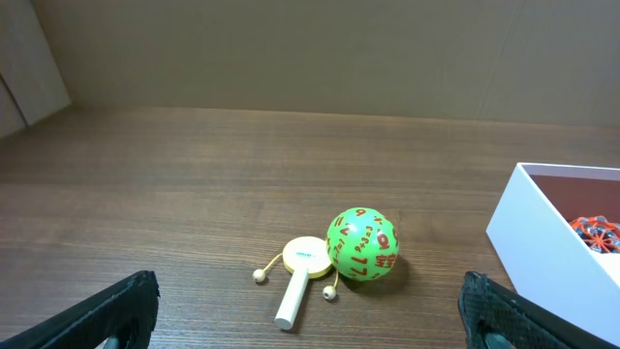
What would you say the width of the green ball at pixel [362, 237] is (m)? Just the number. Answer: 0.062
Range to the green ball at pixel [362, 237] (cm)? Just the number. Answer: 26.2
